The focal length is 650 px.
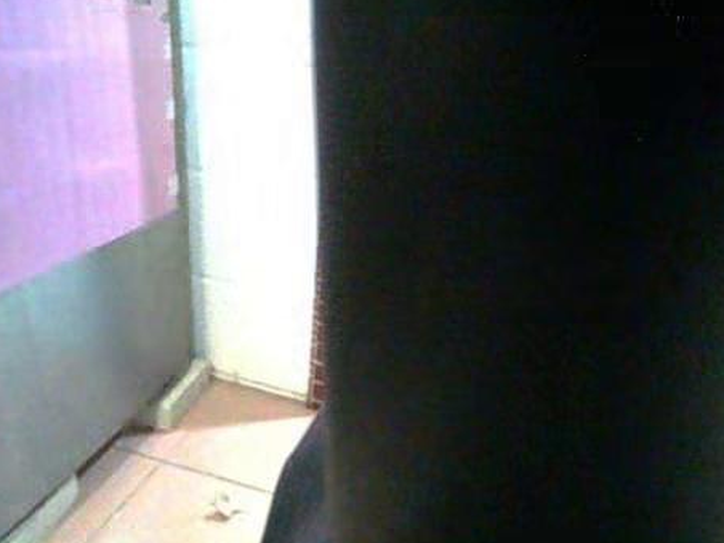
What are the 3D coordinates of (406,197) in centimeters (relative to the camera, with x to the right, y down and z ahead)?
(0.4, -0.7, 6.4)

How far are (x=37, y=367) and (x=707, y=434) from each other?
101.6 cm

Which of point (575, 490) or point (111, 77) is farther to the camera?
point (111, 77)

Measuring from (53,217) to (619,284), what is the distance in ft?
3.220

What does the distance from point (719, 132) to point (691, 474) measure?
0.036m

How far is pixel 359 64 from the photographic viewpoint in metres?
0.063

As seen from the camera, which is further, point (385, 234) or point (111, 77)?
point (111, 77)

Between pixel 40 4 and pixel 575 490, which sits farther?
pixel 40 4

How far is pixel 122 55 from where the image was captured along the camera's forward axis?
3.360 ft

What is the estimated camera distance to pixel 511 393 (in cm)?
6.6

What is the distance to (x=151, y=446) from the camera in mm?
1275

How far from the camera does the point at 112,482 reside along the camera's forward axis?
3.874 ft

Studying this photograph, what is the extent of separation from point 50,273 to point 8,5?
13.52 inches

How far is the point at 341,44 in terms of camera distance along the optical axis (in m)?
0.063

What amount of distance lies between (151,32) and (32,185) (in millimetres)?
351

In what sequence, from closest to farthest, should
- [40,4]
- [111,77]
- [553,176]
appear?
[553,176] → [40,4] → [111,77]

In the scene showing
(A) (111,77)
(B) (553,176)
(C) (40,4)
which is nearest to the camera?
(B) (553,176)

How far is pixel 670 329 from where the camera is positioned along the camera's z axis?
0.061 m

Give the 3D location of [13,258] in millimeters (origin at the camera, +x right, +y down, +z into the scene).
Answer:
(-450, -16, 871)

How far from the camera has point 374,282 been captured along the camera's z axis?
0.069 meters

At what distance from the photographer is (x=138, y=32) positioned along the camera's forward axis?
1056 mm

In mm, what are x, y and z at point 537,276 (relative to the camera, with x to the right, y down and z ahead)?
(17, 0, 62)

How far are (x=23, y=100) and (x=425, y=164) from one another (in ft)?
3.029
